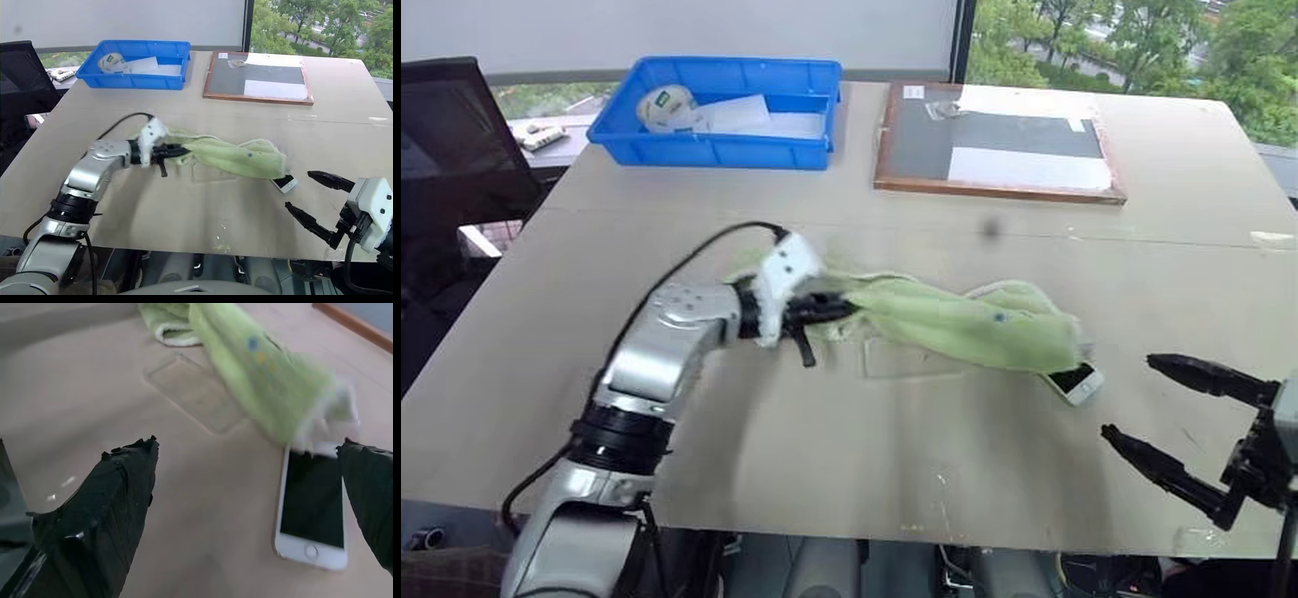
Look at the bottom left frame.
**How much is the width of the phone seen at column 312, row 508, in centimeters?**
5.6 centimeters

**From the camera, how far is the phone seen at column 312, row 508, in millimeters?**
221 millimeters

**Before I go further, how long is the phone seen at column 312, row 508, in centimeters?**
9.4 centimeters

